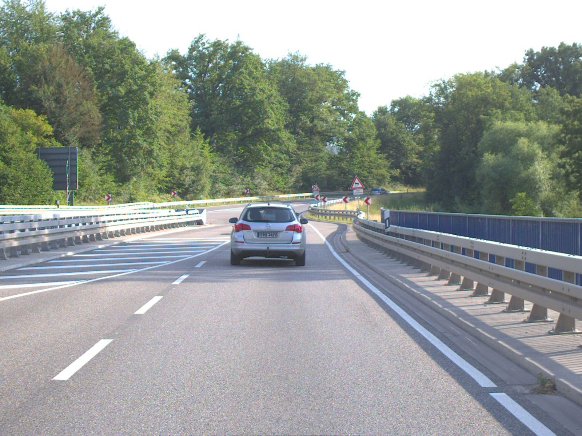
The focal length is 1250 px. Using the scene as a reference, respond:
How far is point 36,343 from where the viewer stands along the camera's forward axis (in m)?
13.0

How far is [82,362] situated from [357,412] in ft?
11.7

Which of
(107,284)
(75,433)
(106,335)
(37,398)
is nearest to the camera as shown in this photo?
(75,433)

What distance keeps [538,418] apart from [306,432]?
69.5 inches

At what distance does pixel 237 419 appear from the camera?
8715 millimetres

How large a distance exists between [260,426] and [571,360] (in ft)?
13.0

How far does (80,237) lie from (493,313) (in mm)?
22172

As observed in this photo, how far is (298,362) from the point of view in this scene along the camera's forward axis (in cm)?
1179

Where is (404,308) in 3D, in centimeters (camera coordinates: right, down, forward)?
(164, 130, 1797)

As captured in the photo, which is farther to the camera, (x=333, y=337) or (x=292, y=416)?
(x=333, y=337)

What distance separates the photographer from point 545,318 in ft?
47.2

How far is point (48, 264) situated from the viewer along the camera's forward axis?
2856 cm

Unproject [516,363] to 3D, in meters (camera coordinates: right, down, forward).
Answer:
(2.13, 1.36, 11.76)

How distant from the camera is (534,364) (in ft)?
36.8

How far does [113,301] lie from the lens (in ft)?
61.4

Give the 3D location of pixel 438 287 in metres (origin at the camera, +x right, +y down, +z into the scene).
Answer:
(2.50, 1.18, 21.18)

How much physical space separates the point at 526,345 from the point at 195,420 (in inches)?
196

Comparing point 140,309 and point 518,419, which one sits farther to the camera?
point 140,309

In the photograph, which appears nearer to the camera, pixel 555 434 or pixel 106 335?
pixel 555 434

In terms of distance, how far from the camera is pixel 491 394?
9.88m

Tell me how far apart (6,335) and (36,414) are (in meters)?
5.12

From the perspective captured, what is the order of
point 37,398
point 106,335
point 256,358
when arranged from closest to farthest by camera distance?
point 37,398 → point 256,358 → point 106,335

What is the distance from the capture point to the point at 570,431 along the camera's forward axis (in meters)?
8.31
